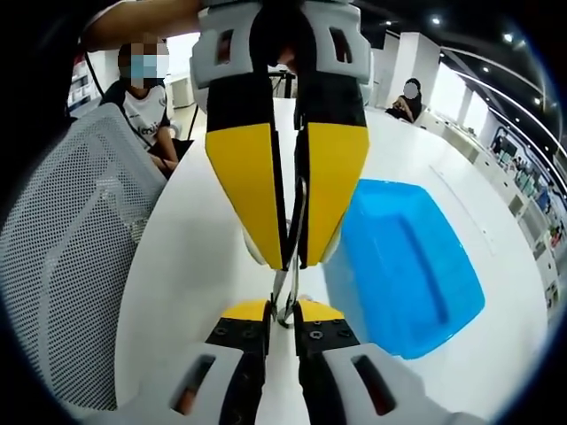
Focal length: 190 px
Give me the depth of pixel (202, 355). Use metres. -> 0.048 m
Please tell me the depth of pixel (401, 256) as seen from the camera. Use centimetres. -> 17.9 cm
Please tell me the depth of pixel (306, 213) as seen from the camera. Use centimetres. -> 5.8 cm
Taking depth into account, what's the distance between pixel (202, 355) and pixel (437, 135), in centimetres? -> 125.4 cm
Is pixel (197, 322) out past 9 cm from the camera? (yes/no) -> Yes
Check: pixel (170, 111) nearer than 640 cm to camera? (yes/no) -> Yes
